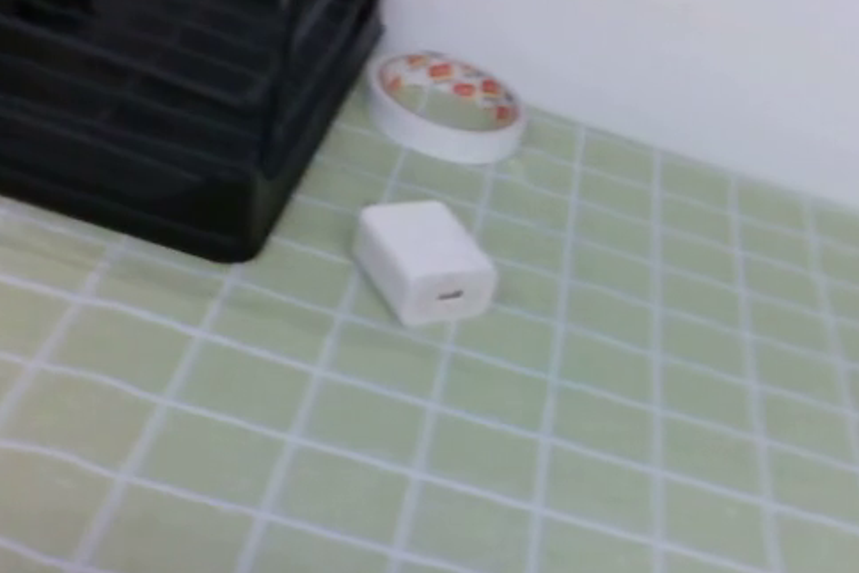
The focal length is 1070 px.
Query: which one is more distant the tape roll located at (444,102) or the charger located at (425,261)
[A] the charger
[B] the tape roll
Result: B
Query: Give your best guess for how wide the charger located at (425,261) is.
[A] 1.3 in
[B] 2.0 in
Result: B
